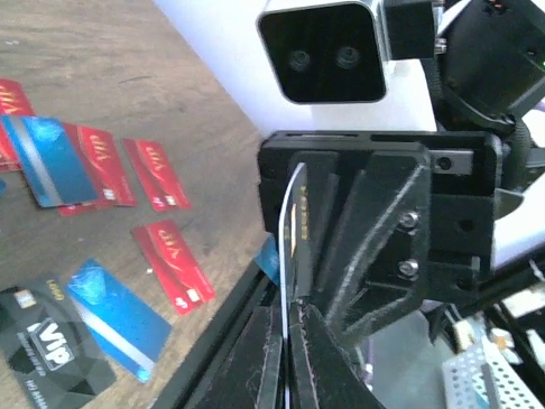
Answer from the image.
Question: Quick check: is the black VIP card seen at x=58, y=364 too wide for fingers that open to 3.5cm?
Answer: Yep.

Question: With the camera as the reference point, is the black VIP card seen at x=58, y=364 closer or farther than the red VIP card seen at x=158, y=178?
Answer: Closer.

Question: Where the blue card seen at x=128, y=330 currently is, that's where the black VIP card seen at x=58, y=364 should go; what's the move in the camera's left/right, up/down and forward/back directions?
Answer: 2.5cm to the right, 0.3cm up and 5.1cm forward.

Question: Would moving the red VIP card seen at x=158, y=178 left or right bring it to the horizontal centre of the image?
Answer: Right.

Question: To head to the red VIP card seen at x=158, y=178, should the blue card seen at x=128, y=330 move down or up in the image?
Answer: Up.

